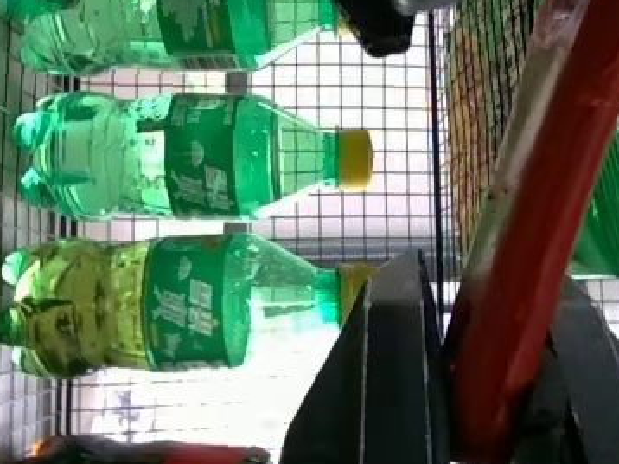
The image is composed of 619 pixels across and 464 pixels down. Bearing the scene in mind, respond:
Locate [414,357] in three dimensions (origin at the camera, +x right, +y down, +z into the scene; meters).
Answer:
(0.011, 0.013, 0.070)

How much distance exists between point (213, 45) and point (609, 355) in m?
0.266

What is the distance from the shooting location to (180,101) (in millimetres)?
319

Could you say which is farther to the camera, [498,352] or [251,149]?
[251,149]

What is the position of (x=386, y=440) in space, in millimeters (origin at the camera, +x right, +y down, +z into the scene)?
(7, 19, 62)

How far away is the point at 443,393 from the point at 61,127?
0.281 m

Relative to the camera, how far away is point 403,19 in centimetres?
7.4

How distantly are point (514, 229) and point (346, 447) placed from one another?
0.083ft

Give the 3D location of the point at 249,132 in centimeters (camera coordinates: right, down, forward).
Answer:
(-2.6, -4.5, 31.1)

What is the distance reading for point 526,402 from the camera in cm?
6.6

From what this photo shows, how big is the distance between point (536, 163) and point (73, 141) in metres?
0.282

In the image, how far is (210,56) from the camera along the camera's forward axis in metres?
0.311

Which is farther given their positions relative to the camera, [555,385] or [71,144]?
[71,144]

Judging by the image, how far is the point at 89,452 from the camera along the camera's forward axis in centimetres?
31.3

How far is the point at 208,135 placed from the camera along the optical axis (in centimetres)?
30.7

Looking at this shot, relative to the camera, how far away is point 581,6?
5.9cm

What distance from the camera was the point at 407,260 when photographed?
3.49 inches

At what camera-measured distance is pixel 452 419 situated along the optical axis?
6.8 cm

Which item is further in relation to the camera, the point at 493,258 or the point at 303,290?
the point at 303,290

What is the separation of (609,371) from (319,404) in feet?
0.097
